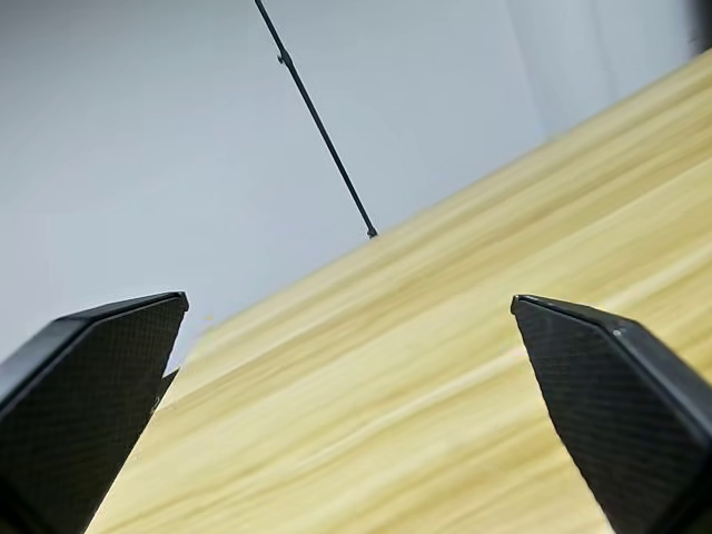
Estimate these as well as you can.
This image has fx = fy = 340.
In this picture, how far from the camera is pixel 586,387?
1: 6 cm
2: 10 cm
1
In this picture, how far from the camera is pixel 95,506?
1: 6 cm
2: 10 cm
1
I'm wondering how far pixel 586,387 is from pixel 61,457.
1: 9 cm
2: 5 cm
1
How far away from the viewer does pixel 567,327 sit?
1: 7 cm
2: 4 cm
3: 13 cm
4: 25 cm
1
What is the distance between the camera and pixel 61,457?
1: 3 cm
2: 9 cm
3: 5 cm
3
Please tell me the depth of pixel 364,254 as seen from the camera.
1: 91 cm
2: 193 cm
1
Estimate the real-world distance between pixel 567,327 and pixel 131,336.
1: 1 cm
2: 9 cm
3: 2 cm
4: 4 cm
2
What's the range from the camera to pixel 591,383?
1: 4 cm
2: 6 cm
3: 11 cm
4: 2 cm
2
